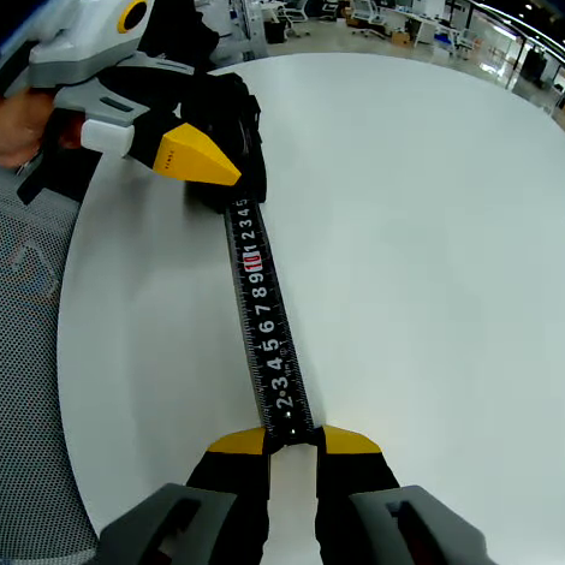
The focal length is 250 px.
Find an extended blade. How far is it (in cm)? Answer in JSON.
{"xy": [265, 321], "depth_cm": 12.4}
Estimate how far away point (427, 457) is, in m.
0.115
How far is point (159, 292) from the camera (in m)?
0.156
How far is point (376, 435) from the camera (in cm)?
12.3
